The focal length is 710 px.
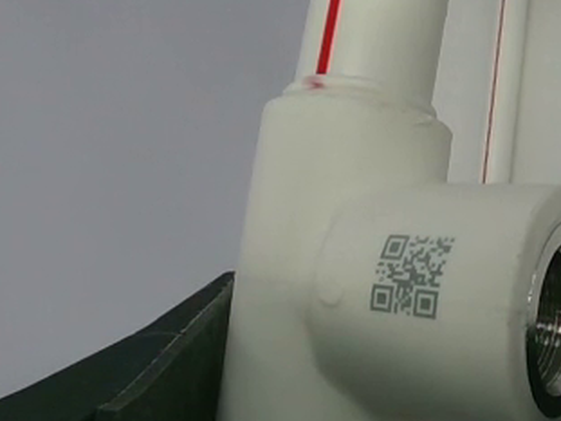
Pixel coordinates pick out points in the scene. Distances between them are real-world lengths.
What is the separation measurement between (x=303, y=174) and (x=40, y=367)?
0.511 metres

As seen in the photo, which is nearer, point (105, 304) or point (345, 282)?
point (345, 282)

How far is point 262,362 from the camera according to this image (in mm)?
109

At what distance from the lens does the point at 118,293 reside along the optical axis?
0.584 meters

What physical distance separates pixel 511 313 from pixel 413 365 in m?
0.016

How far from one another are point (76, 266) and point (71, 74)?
14.4 centimetres

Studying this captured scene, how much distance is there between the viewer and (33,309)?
54.8 cm

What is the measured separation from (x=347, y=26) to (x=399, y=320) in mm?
51

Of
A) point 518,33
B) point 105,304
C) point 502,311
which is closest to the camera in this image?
point 502,311

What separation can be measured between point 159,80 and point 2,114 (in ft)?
0.356

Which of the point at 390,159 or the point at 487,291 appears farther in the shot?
the point at 390,159

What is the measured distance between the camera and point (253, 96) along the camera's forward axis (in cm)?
58.7

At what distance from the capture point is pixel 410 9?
4.59 inches

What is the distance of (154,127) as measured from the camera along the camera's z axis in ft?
1.800

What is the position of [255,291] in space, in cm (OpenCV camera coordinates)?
(-0.4, 1.2, 11.1)

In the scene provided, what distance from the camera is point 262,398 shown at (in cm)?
10.8

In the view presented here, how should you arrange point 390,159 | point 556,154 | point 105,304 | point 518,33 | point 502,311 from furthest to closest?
point 105,304
point 518,33
point 556,154
point 390,159
point 502,311

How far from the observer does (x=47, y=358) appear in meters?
0.570

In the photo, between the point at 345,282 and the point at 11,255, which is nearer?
the point at 345,282

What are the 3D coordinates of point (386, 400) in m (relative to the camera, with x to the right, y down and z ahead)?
(0.015, 0.027, 0.100)

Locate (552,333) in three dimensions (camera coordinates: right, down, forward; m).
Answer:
(0.040, 0.018, 0.100)

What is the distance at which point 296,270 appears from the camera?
0.351ft

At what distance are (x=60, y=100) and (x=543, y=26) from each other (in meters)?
0.356
